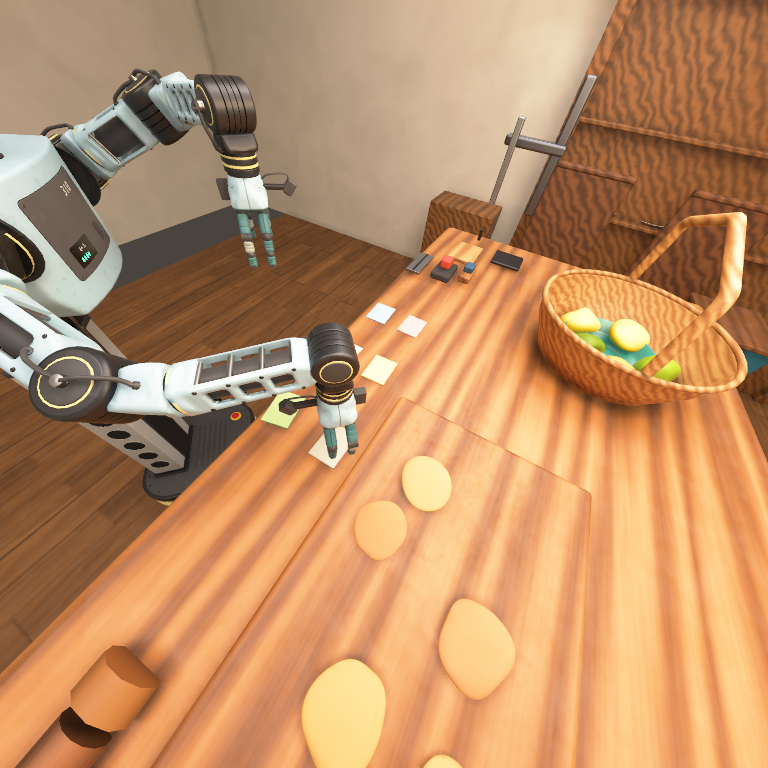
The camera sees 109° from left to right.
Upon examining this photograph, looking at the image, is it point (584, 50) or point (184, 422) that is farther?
point (584, 50)

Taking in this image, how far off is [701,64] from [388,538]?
8.472 feet

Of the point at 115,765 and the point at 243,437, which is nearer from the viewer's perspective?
the point at 115,765

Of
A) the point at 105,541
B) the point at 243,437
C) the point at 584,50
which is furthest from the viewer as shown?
the point at 584,50

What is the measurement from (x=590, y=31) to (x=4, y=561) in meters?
3.931

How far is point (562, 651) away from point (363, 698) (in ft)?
1.031

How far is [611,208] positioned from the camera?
1653mm

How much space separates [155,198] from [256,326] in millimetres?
1992

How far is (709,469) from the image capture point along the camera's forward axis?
691mm

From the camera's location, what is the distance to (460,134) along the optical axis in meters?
2.153

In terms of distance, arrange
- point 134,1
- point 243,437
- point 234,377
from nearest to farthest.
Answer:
point 234,377 → point 243,437 → point 134,1

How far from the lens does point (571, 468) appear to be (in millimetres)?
655

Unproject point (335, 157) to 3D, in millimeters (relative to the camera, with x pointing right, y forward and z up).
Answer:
(-479, 2705, 2238)

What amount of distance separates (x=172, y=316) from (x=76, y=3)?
216.8 cm

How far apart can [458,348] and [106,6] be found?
364.9 centimetres

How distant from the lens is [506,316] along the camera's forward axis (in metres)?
1.013

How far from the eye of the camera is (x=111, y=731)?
0.331 meters

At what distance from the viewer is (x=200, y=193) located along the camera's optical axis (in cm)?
305.9

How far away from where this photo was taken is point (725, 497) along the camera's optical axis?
64.7cm

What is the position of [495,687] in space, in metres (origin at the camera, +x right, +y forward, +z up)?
(0.159, 0.392, -0.434)

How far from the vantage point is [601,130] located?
64.71 inches

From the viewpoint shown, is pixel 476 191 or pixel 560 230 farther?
pixel 476 191

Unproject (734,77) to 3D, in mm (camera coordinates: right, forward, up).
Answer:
(1715, 1340, 1500)
